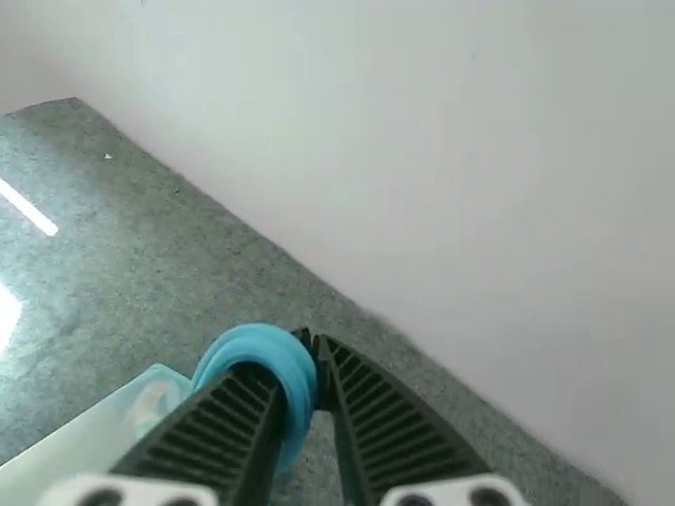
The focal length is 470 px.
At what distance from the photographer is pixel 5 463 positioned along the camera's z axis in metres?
0.33

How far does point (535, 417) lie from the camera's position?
1.565 feet

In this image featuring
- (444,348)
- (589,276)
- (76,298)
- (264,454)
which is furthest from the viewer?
(444,348)

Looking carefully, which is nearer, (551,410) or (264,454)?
(264,454)

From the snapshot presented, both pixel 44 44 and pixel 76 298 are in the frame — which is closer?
pixel 76 298

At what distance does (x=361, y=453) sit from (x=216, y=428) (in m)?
0.03

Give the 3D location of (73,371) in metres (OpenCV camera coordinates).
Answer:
(-0.225, 0.096, 0.390)

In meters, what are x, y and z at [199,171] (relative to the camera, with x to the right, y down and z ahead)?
(-0.180, -0.099, 0.574)

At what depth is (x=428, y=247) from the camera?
1.475 ft

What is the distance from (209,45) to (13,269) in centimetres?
28.3

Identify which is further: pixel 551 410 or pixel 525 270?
pixel 551 410

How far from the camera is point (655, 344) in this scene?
0.38 metres

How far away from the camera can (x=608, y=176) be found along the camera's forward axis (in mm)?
339

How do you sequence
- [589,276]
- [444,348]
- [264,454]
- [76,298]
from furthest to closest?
[444,348]
[76,298]
[589,276]
[264,454]

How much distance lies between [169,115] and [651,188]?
1.622 feet

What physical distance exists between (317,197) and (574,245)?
24.7cm

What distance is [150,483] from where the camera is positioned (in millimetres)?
74

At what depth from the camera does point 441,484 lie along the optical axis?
0.07 metres

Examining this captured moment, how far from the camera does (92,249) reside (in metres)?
0.48

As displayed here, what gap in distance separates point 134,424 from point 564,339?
364 millimetres

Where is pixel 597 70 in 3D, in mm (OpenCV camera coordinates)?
(162, -120, 312)

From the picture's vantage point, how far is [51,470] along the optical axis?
0.34 m

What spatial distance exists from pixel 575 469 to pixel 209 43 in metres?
0.55
